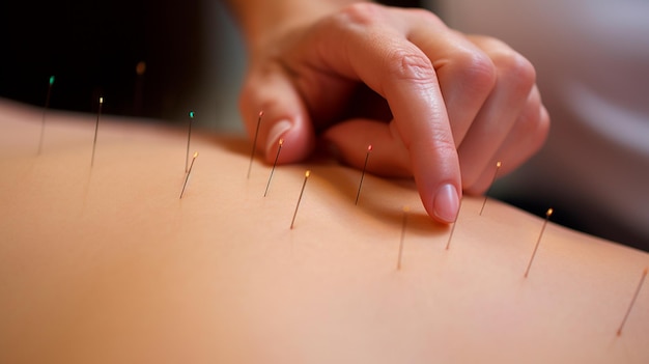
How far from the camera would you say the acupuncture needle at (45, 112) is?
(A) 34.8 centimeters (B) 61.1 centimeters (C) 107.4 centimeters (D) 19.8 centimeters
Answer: A
